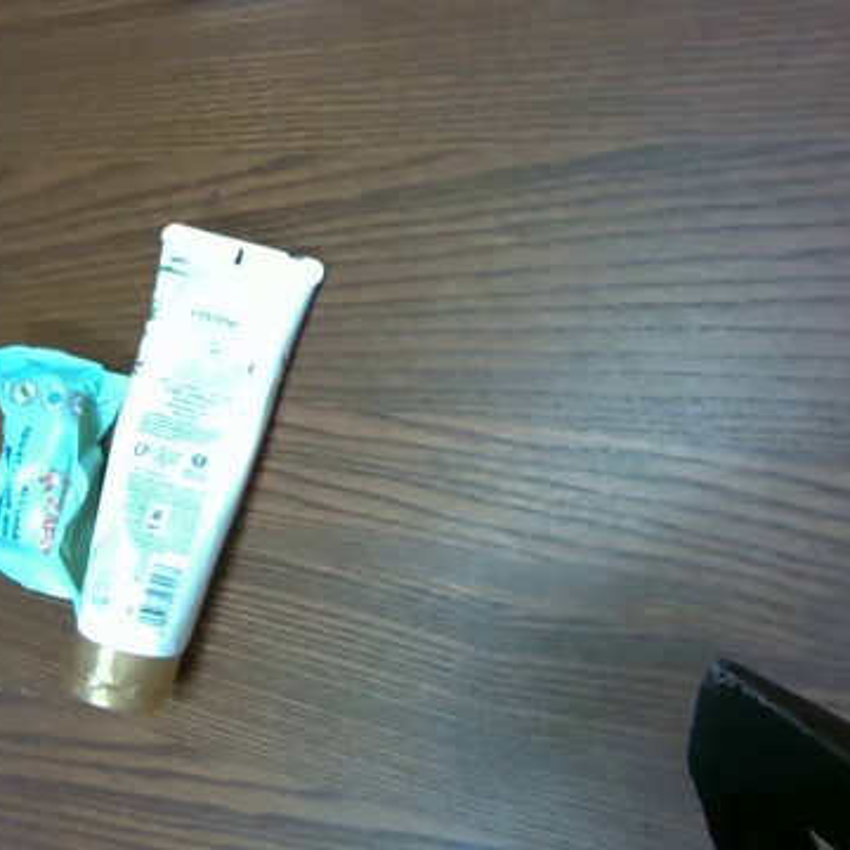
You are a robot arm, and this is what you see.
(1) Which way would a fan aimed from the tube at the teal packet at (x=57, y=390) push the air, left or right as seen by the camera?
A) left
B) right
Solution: A
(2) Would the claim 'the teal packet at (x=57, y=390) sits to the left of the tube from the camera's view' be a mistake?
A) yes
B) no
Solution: B
